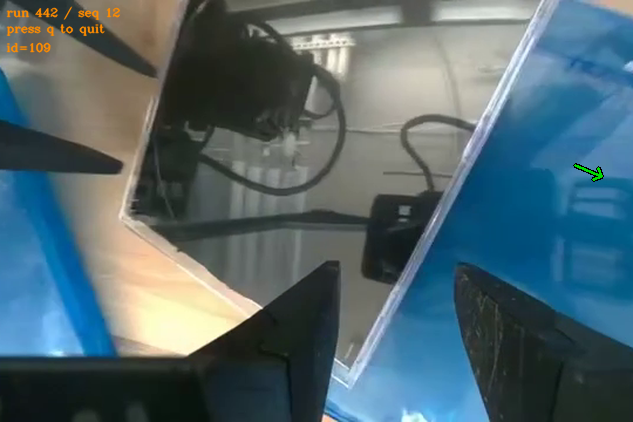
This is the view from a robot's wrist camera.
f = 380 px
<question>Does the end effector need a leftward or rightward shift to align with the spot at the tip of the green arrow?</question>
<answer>Should be right.</answer>
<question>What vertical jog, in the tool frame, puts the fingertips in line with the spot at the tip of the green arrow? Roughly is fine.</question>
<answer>Approximately 25 millimetres up.</answer>
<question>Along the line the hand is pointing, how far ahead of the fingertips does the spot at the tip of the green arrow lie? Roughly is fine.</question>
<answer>Estimated 18 millimetres.</answer>
